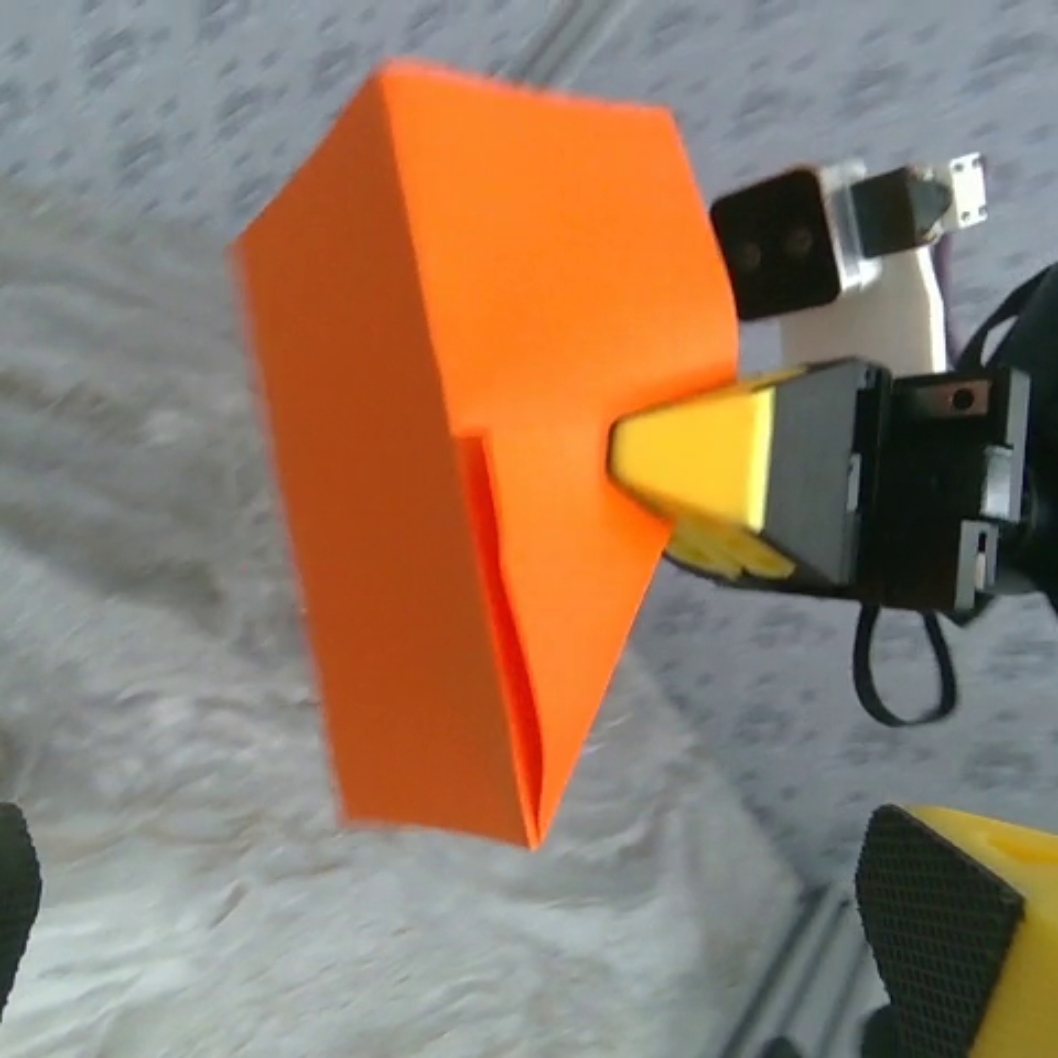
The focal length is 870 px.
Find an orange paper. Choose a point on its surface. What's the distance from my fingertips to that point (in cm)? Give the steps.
Where the fingertips would meet: pixel (446, 855), depth ≈ 9.3 cm
Orange paper: pixel (483, 276), depth ≈ 21.2 cm
Ahead = object depth - fingertip depth = 21.2 - 9.3 = 11.9 cm
Right of the fingertips ≈ 1.1 cm
Down from the fingertips ≈ -9.7 cm
Straight-line distance = √(ahead² + right² + down²) = √(11.9² + 1.1² + (-9.7)²) = 15.4 cm
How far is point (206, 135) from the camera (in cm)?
68.6
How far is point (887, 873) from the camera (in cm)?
8.7
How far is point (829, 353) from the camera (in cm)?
27.3
